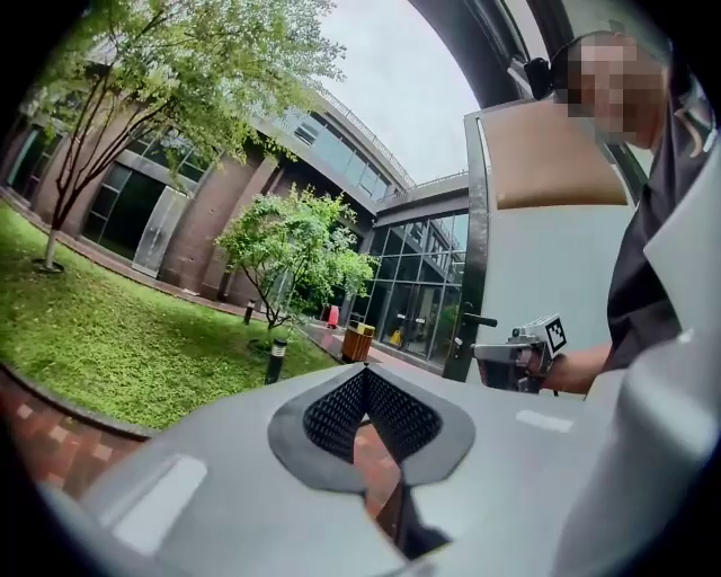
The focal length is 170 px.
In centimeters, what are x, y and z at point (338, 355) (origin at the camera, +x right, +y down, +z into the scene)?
(-50.5, 146.3, 336.3)

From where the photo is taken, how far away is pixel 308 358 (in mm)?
2682

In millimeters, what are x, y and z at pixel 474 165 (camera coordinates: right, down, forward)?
(575, -619, 670)

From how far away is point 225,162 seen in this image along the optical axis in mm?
3956

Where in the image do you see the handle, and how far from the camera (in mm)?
(479, 320), 488 mm

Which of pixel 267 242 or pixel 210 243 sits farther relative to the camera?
pixel 210 243

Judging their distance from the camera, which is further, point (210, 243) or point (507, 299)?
point (210, 243)

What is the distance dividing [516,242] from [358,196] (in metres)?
7.731

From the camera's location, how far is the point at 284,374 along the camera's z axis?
1879 mm

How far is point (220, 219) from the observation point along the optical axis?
164.58 inches

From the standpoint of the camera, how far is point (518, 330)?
0.881 ft

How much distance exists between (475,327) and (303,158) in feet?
23.665

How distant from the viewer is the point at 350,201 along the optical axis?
23.515 ft

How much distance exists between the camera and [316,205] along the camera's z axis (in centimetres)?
259.9

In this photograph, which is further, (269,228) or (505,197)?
(269,228)

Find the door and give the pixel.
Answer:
(551, 271)

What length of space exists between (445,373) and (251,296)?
5922 millimetres

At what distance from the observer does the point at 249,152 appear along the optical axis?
14.455 feet

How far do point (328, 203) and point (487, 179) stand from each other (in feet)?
8.301
